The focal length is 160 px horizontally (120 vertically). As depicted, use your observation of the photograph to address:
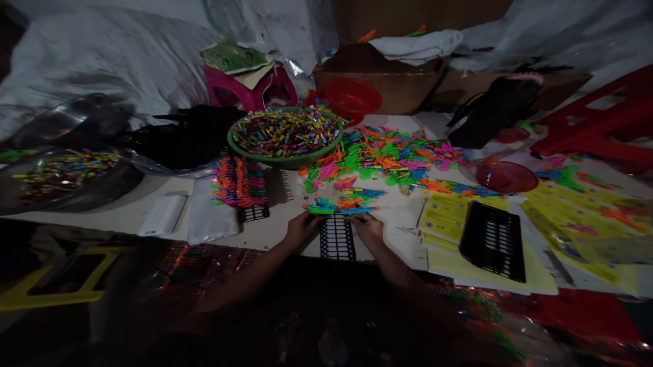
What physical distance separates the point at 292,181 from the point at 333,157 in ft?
0.591

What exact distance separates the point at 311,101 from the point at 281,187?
48.8cm

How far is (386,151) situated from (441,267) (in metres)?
0.451

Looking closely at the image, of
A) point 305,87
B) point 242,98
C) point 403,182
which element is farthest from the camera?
point 305,87

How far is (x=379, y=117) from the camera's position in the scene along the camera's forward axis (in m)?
0.795

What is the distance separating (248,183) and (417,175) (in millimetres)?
513

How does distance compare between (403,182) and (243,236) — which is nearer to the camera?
(243,236)

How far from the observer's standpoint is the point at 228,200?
403mm

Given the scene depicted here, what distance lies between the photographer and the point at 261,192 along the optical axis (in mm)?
422

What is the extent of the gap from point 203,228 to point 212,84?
699 millimetres

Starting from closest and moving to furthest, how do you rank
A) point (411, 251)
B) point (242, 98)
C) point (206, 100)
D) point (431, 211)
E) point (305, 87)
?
1. point (411, 251)
2. point (431, 211)
3. point (242, 98)
4. point (206, 100)
5. point (305, 87)

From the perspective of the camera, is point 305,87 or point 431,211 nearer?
point 431,211

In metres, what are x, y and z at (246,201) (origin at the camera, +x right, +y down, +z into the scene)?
(-0.186, 0.061, 0.414)

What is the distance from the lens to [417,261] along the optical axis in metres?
0.387

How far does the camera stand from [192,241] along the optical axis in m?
0.417

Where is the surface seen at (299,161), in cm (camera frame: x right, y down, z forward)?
(-5.8, -8.6, 46.6)

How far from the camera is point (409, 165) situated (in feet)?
1.771

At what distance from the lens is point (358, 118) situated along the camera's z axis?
27.08 inches

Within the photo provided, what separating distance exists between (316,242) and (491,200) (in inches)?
21.26

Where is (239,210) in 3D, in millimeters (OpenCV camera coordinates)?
(-228, 101, 462)

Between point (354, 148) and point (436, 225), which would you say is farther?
point (354, 148)

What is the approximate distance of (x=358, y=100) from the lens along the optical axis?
0.668 m

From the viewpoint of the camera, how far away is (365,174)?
55.3cm
